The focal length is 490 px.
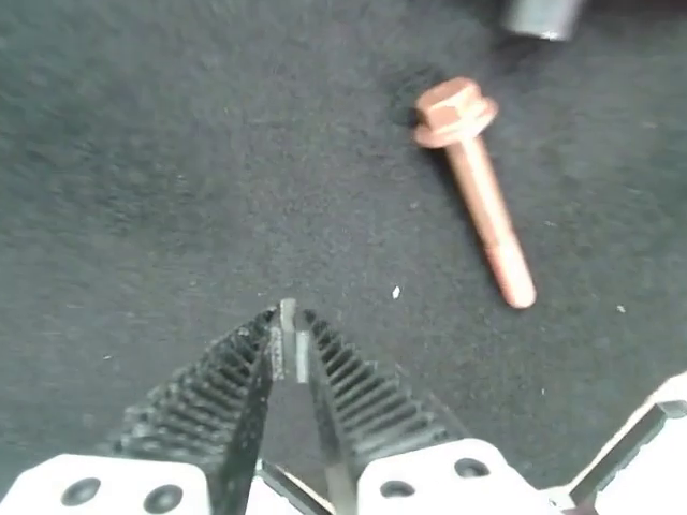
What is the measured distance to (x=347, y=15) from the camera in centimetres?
12.0

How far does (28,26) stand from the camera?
117 mm

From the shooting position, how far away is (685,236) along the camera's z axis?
152 mm

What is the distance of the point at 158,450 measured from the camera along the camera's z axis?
0.264 ft

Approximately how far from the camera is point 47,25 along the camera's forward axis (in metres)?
0.117
